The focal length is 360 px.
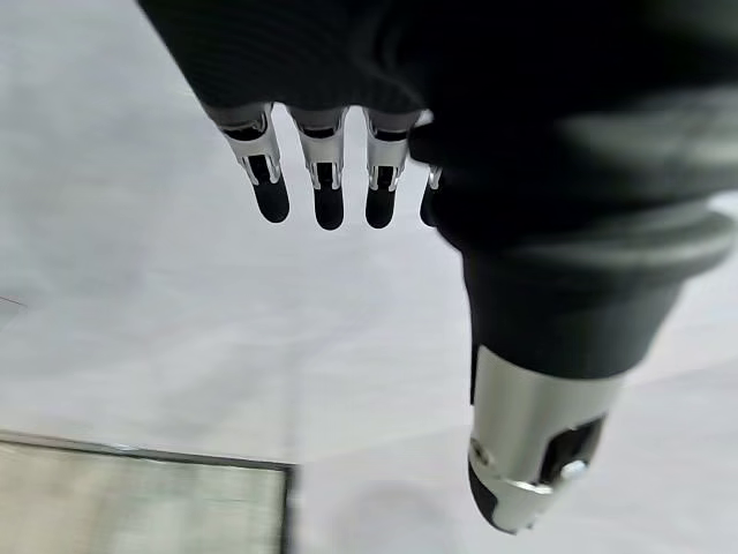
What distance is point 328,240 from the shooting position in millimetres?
278

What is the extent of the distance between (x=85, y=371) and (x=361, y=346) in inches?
12.36

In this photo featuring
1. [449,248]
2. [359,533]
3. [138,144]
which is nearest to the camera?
[138,144]

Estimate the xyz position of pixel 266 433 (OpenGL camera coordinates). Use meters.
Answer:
(-0.207, -0.254, -0.679)

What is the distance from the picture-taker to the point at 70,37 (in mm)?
159

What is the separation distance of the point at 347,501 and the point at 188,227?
778mm

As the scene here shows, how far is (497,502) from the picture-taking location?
0.393ft

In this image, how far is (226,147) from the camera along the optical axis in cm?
20.8

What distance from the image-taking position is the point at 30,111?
182 mm

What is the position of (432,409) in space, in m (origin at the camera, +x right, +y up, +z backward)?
(0.100, -0.199, -0.649)

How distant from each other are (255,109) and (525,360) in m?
0.106

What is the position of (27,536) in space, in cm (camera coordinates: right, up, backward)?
(-53.8, -36.6, -54.4)

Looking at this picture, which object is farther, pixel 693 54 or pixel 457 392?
pixel 457 392

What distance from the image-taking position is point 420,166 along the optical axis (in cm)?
23.1

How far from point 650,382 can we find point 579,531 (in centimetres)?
28.3

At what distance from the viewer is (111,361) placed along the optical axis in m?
0.400

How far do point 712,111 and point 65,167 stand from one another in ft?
0.926

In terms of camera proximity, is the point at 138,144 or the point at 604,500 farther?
the point at 604,500

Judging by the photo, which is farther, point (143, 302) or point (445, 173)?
point (143, 302)

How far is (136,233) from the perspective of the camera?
256mm

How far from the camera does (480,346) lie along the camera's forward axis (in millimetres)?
78

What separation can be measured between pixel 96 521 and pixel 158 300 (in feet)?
1.876

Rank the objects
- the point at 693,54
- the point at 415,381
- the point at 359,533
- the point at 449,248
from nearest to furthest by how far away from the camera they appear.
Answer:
the point at 693,54
the point at 449,248
the point at 415,381
the point at 359,533
